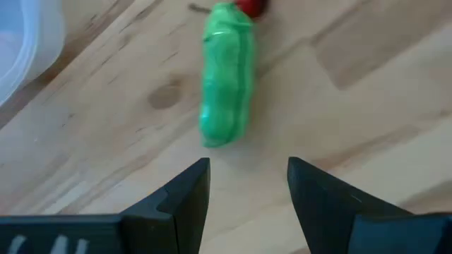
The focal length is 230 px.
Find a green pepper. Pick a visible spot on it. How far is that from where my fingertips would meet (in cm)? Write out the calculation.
Where the fingertips would meet: pixel (249, 167), depth: about 10.9 cm
Green pepper: pixel (228, 39), depth: about 12.7 cm
Ahead = object depth - fingertip depth = 12.7 - 10.9 = 1.8 cm
Right of the fingertips: about -1.0 cm
Down from the fingertips: about -6.7 cm
Total distance = sqrt(ahead^2 + right^2 + down^2) = sqrt(1.8^2 + (-1.0)^2 + (-6.7)^2) = 7.0 cm
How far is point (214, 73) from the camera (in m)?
0.130
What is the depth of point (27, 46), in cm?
13.8
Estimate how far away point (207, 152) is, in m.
0.172
